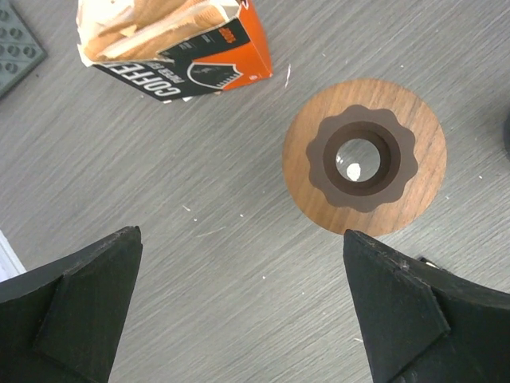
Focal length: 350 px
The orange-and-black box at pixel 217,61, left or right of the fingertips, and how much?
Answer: 2.3 centimeters to the left.
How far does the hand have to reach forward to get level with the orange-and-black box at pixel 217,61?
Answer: 20.6 centimeters from the fingertips.
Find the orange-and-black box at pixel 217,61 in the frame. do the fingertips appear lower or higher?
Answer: The fingertips are lower in the frame.
